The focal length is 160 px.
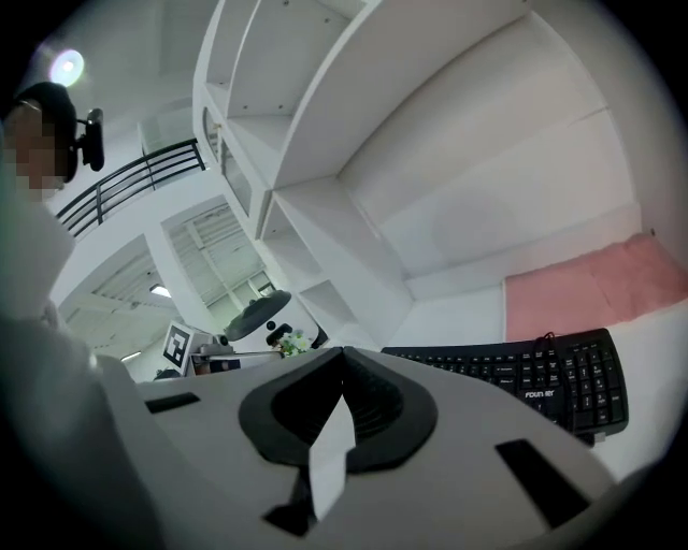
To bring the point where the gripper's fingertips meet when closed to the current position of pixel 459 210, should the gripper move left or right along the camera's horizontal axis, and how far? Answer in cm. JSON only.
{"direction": "right", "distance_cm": 28.9}

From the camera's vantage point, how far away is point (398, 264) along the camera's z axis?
535 millimetres

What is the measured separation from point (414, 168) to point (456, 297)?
1.208 ft

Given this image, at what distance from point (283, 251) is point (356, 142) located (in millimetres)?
459

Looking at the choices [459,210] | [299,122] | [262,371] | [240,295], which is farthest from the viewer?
[240,295]

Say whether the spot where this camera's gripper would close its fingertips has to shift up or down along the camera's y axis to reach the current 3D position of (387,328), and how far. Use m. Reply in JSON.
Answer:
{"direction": "down", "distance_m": 0.110}

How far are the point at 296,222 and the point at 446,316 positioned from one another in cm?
45.4

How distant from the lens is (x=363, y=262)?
467mm

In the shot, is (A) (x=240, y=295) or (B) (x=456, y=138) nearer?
(B) (x=456, y=138)

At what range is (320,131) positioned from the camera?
0.259 meters

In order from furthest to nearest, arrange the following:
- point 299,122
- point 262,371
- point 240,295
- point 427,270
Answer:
point 240,295
point 427,270
point 299,122
point 262,371

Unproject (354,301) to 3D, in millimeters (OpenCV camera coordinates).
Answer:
(25, 75, 421)

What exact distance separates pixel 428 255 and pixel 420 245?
36 millimetres

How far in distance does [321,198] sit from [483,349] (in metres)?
0.508

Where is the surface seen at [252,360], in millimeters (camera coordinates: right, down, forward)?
(-120, 115, 182)

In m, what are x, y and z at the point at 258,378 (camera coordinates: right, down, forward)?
(-0.040, 0.050, 0.064)

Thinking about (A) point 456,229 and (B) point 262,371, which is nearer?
(B) point 262,371

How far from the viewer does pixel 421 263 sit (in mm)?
473

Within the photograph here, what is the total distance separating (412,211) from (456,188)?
0.429 feet

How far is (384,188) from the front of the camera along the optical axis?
43.5 centimetres

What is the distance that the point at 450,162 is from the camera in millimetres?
293

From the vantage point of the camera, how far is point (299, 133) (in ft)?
0.770

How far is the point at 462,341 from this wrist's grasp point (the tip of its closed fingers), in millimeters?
327

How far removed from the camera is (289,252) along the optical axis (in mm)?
634

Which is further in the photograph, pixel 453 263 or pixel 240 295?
pixel 240 295

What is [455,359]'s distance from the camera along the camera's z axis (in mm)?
244

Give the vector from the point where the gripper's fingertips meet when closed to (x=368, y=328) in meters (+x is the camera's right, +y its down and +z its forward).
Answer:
(0.071, 0.096, 0.316)
